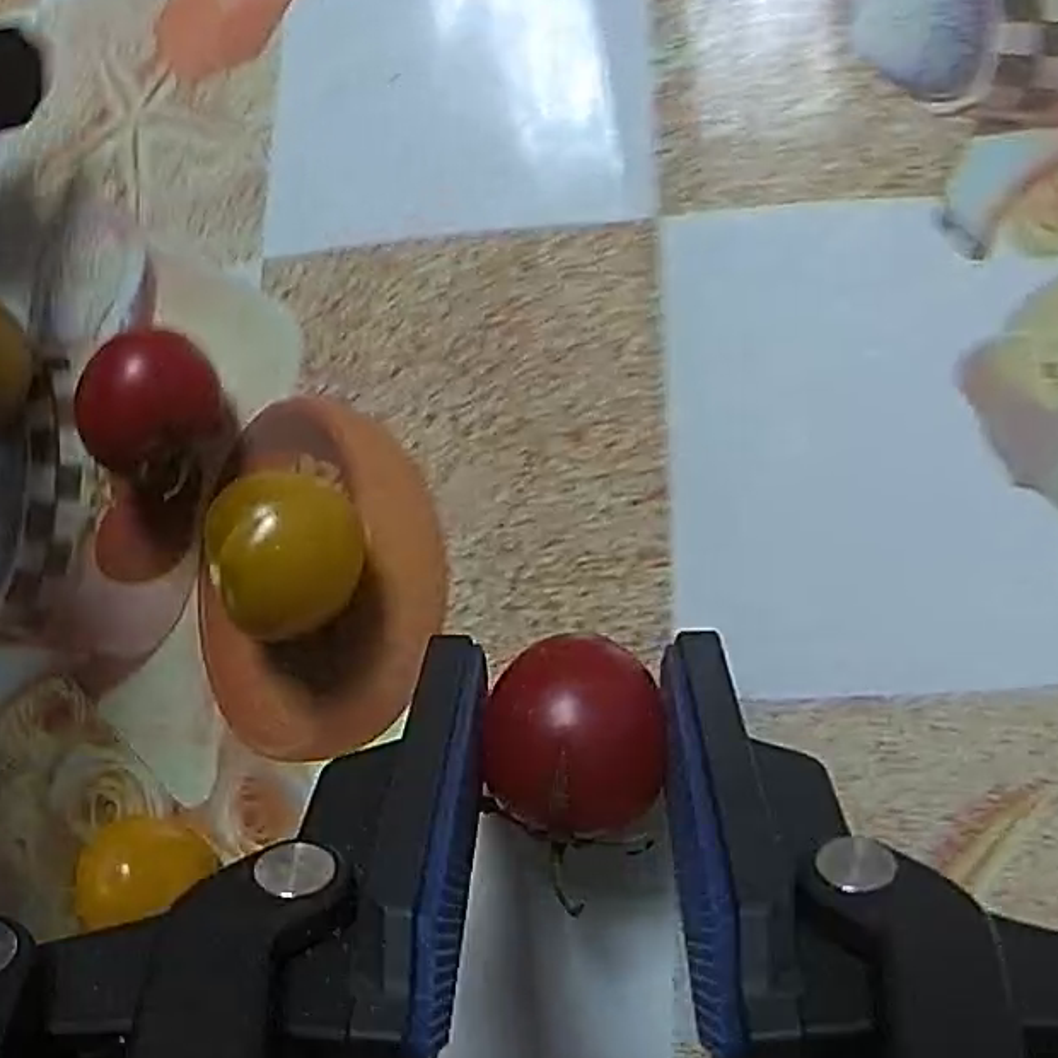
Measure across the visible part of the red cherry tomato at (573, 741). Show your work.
Real span ≈ 2.2 cm
Edge pixels: (573, 635), (573, 837)
Apparent span = 837 - 635 = 202 px
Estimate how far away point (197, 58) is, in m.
0.17
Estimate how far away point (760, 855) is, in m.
0.08
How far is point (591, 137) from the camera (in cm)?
15.0
